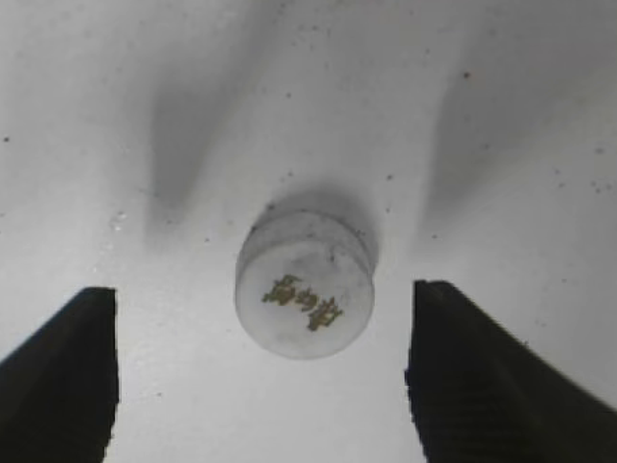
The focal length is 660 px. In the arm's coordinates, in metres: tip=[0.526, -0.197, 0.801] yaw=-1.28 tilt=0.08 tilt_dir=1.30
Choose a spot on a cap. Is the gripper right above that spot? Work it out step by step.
Cap: at (305, 284)
Going straight down, the gripper lands at: (268, 300)
Gap right in the image: about 0.007 m
Gap up in the image: about 0.003 m
Image right, in the arm's axes = (cos(yaw), sin(yaw)) = (cos(-1.28), sin(-1.28)) = (0.287, -0.958)
Image up, in the arm's axes = (-sin(yaw), cos(yaw)) = (0.958, 0.287)
Move = gap right * image right + gap up * image up = 0.007 * (0.287, -0.958) + 0.003 * (0.958, 0.287) = (0.005, -0.006) m
Target = tip + move = (0.526, -0.197) + (0.005, -0.006) = (0.531, -0.203) m
Distance to move = sqrt(0.005^2 + (-0.006)^2) = 0.008 m
Lined up (within 0.02 m)? 0.008 < 0.02, so yes
